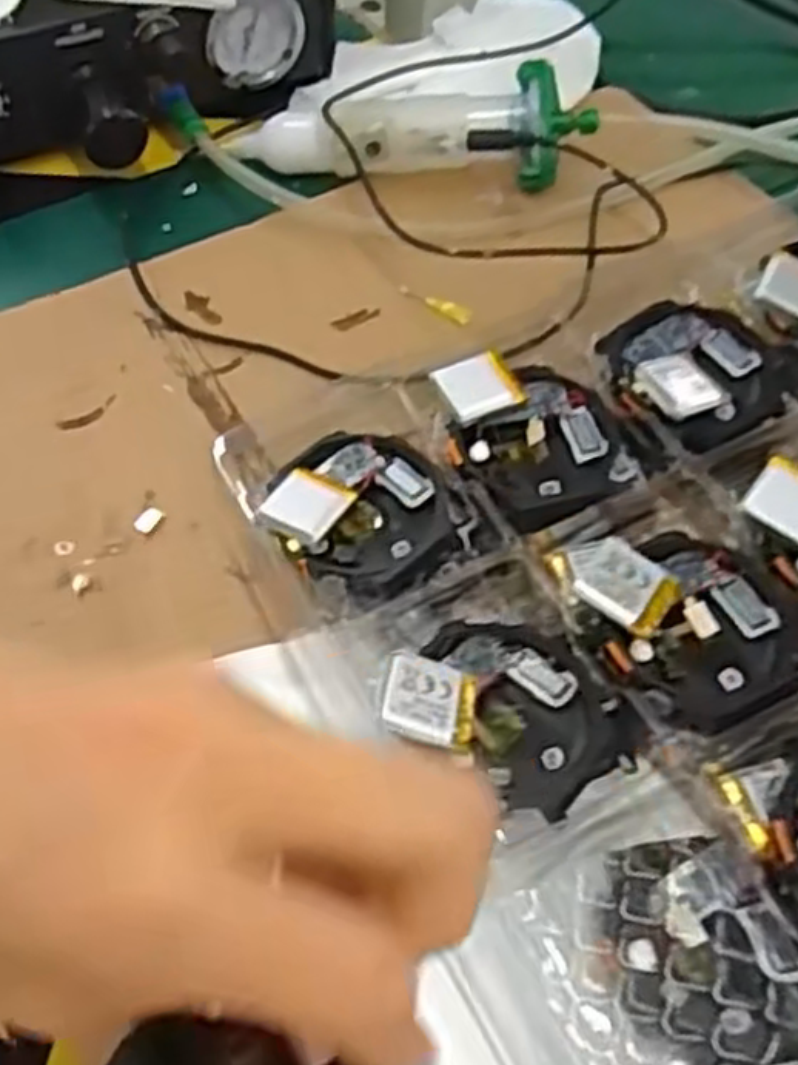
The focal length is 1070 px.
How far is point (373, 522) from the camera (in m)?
0.297
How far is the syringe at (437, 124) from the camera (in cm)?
43.6
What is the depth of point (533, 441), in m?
0.318
